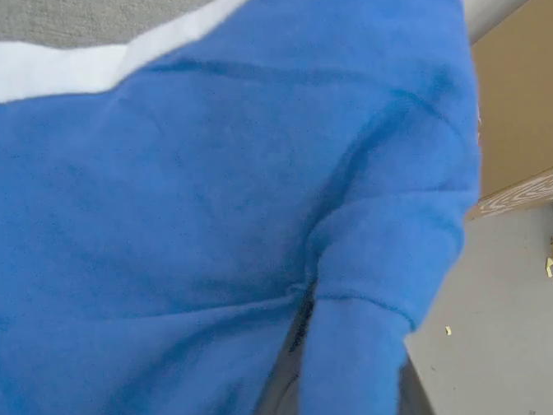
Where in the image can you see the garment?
(108, 230)

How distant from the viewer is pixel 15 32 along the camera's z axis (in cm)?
18.8

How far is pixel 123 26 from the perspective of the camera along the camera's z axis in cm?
21.8

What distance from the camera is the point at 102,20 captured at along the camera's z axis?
0.699ft

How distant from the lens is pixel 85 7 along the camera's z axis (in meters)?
0.21
